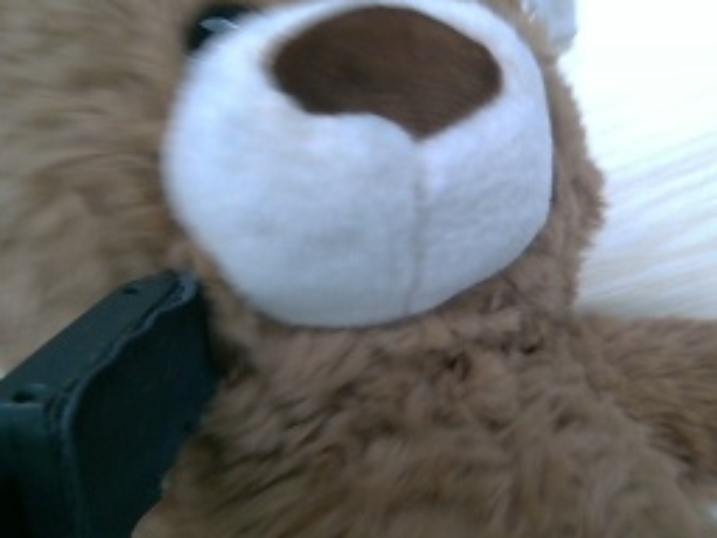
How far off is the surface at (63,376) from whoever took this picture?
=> Approx. 0.068 metres.
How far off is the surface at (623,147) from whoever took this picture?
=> Approx. 0.197 metres.
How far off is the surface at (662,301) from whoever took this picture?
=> Approx. 0.185 metres.
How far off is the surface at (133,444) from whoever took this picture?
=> Approx. 0.076 metres.
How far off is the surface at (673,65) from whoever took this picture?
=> Approx. 0.200 metres.
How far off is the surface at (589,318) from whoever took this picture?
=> Approx. 0.187 metres.
